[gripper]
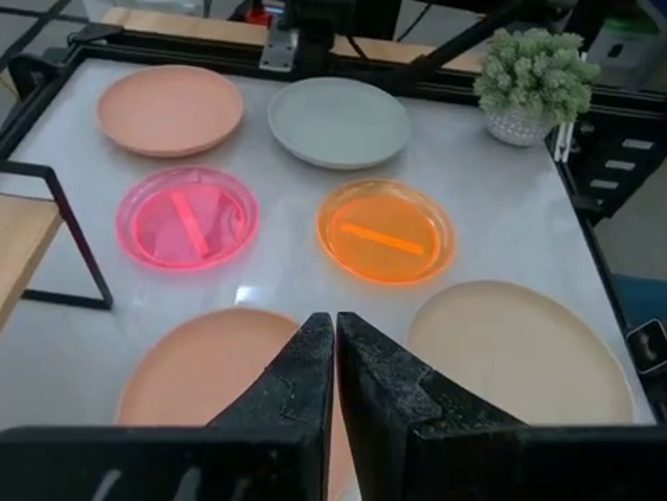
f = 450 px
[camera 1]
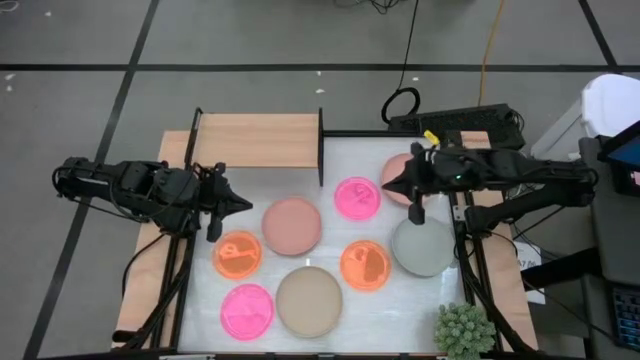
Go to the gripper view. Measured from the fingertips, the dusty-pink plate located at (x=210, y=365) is 12.5 inches away.
